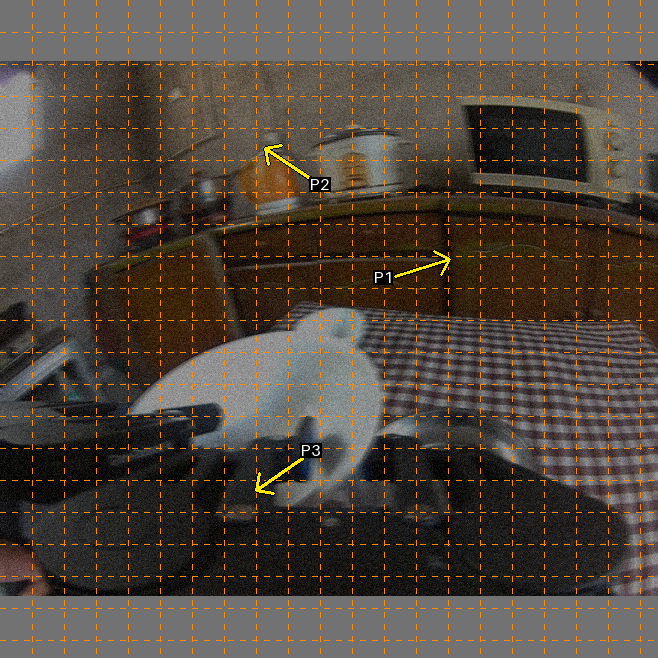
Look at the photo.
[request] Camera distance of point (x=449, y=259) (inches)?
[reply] ~28.2 inches
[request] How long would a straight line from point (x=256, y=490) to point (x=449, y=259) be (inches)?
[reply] ~30.5 inches
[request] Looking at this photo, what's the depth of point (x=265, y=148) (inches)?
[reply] ~45.5 inches
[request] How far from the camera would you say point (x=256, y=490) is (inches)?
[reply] ~2.5 inches
